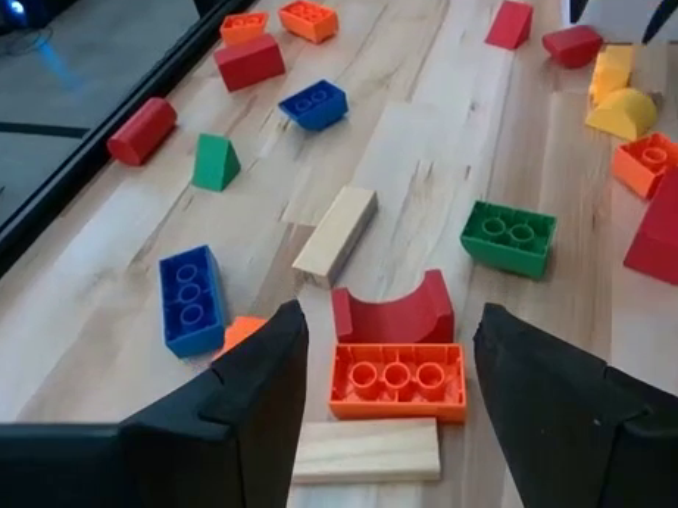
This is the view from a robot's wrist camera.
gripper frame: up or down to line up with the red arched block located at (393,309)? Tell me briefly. It's down.
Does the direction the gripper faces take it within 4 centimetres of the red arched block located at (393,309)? no
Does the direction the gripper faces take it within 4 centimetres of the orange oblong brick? no
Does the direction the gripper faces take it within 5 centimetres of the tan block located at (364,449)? no
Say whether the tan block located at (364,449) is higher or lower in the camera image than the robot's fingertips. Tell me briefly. In the camera image, the tan block located at (364,449) appears lower than the robot's fingertips.
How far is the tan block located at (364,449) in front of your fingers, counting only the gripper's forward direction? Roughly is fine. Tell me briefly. 7 centimetres forward.
